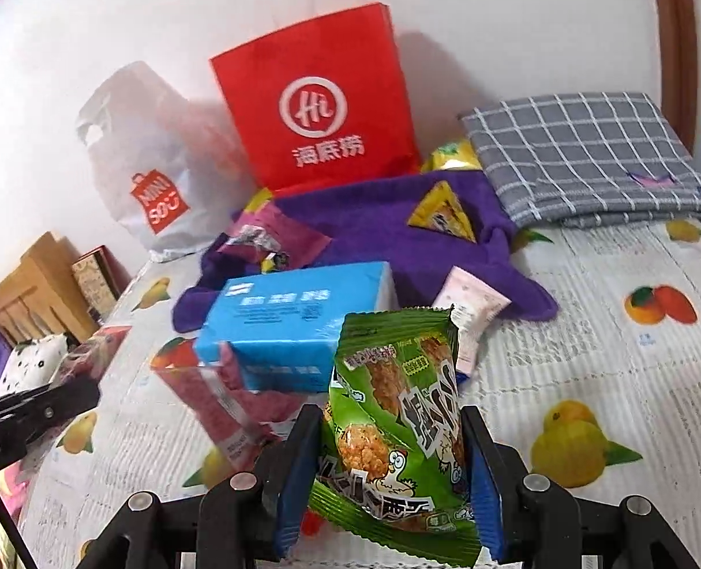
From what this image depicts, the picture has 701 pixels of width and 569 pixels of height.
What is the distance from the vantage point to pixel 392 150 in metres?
0.437

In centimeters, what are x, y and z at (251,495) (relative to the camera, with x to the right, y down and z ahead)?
(-2.4, 4.8, 7.0)

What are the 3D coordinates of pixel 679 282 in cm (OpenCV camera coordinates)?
(31.7, -1.4, 23.5)

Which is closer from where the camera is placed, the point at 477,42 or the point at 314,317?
the point at 314,317

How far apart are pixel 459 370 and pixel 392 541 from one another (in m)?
0.171

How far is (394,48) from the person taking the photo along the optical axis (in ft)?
1.166

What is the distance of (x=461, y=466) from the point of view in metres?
0.088

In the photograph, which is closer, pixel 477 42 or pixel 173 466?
pixel 173 466

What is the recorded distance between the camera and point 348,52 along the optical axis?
358mm

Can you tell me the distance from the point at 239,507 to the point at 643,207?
457 mm

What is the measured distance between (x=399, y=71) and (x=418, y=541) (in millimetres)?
447

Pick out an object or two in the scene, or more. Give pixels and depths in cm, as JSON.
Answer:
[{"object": "red paper bag", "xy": [320, 105], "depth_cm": 40.7}, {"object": "purple towel", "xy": [378, 232], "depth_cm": 42.1}, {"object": "green snack bag", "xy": [401, 422], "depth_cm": 8.8}]

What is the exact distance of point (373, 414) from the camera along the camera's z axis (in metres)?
0.091

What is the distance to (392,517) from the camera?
0.085m

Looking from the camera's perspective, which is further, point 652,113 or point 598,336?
point 652,113

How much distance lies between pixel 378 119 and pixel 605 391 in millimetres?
385

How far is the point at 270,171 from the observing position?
485 mm

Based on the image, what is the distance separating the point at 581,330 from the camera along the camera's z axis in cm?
23.9
